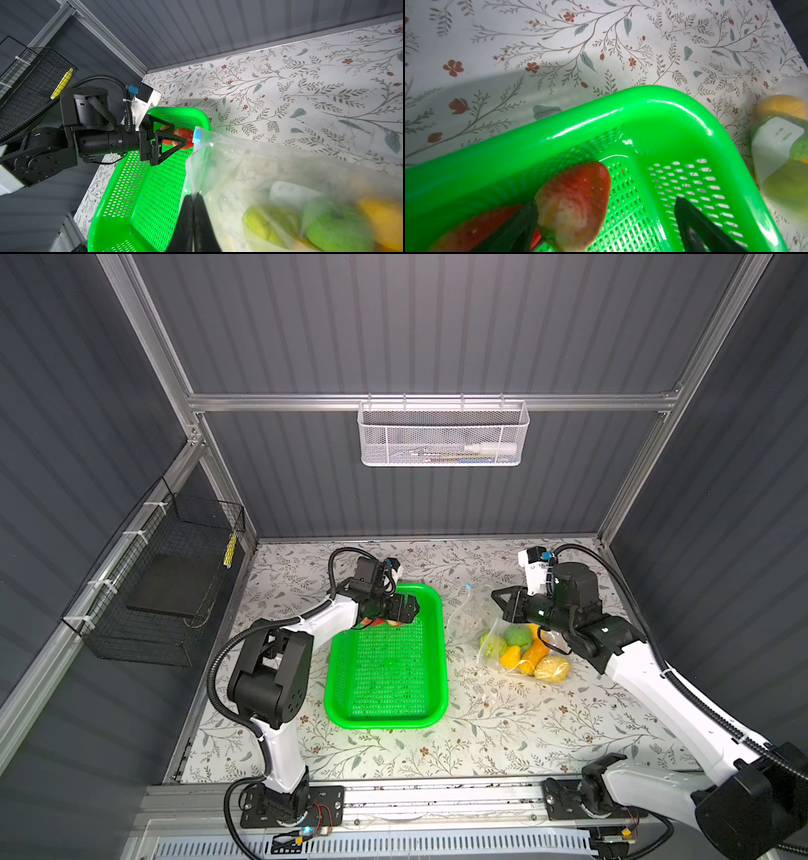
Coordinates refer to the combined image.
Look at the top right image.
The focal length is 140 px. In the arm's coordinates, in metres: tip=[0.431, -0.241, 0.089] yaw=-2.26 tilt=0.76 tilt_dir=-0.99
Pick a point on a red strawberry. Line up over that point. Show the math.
Red strawberry: pixel (574, 204)
Going straight down, the gripper lands at: (596, 199)
Error right in the picture: about -0.019 m
Error up in the picture: about -0.001 m
Picture right, in the arm's axes = (cos(yaw), sin(yaw)) = (cos(-2.26), sin(-2.26)) = (-0.636, -0.772)
Picture up, in the arm's axes = (-sin(yaw), cos(yaw)) = (0.772, -0.636)
Move = error right * picture right + error up * picture up = -0.019 * (-0.636, -0.772) + (-0.001) * (0.772, -0.636) = (0.011, 0.015) m
Target = tip + move = (0.431, -0.241) + (0.011, 0.015) = (0.442, -0.226) m
Distance to move = sqrt(0.011^2 + 0.015^2) = 0.019 m
Lined up before the move (within 0.02 m)? 0.019 < 0.02, so yes
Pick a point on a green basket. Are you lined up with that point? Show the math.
Green basket: pixel (645, 103)
Going straight down, the gripper lands at: (596, 199)
Error right in the picture: about 0.021 m
Error up in the picture: about 0.063 m
Picture right, in the arm's axes = (cos(yaw), sin(yaw)) = (cos(-2.26), sin(-2.26)) = (-0.636, -0.772)
Picture up, in the arm's axes = (-sin(yaw), cos(yaw)) = (0.772, -0.636)
Move = error right * picture right + error up * picture up = 0.021 * (-0.636, -0.772) + 0.063 * (0.772, -0.636) = (0.035, -0.056) m
Target = tip + move = (0.431, -0.241) + (0.035, -0.056) = (0.466, -0.297) m
Distance to move = sqrt(0.035^2 + (-0.056)^2) = 0.066 m
Lined up (within 0.02 m)? 0.066 >= 0.02, so no
